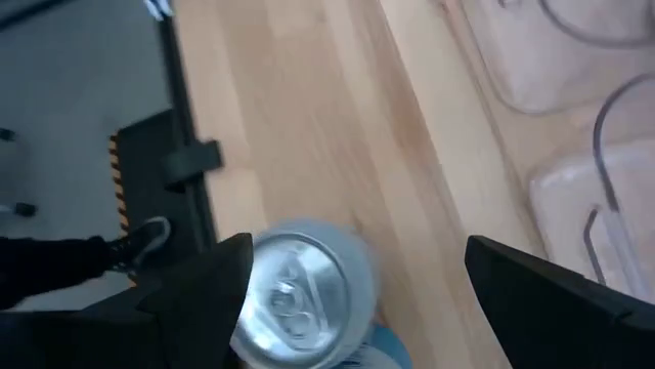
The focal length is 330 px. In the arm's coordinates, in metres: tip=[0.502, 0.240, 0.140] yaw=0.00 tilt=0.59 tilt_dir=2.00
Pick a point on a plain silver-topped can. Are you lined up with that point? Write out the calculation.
Plain silver-topped can: pixel (308, 311)
Where the gripper would land: (395, 242)
Gap right in the image ≈ -0.024 m
Gap up in the image ≈ -0.026 m
Image right, in the arm's axes = (cos(yaw), sin(yaw)) = (cos(0.00), sin(0.00)) = (1.000, 0.000)
Image up, in the arm's axes = (-sin(yaw), cos(yaw)) = (0.000, 1.000)
Move = gap right * image right + gap up * image up = -0.024 * (1.000, 0.000) + (-0.026) * (0.000, 1.000) = (-0.024, -0.026) m
Target = tip + move = (0.502, 0.240) + (-0.024, -0.026) = (0.478, 0.214) m
Distance to move = sqrt((-0.024)^2 + (-0.026)^2) = 0.035 m
Lined up (within 0.02 m)? 0.035 >= 0.02, so no
